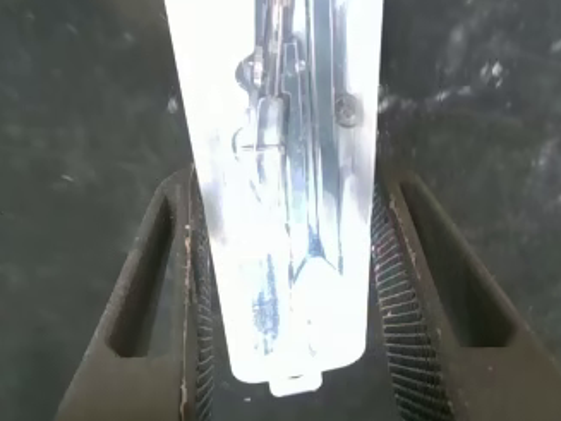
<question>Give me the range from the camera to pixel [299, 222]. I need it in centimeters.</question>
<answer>11.7 centimeters</answer>
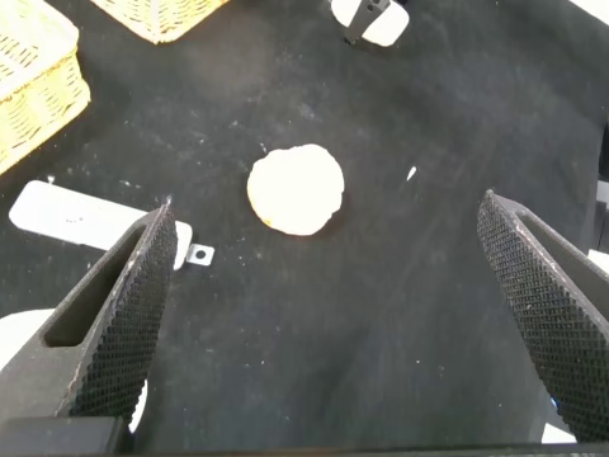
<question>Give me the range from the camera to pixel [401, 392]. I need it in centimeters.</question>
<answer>31.8 centimeters</answer>
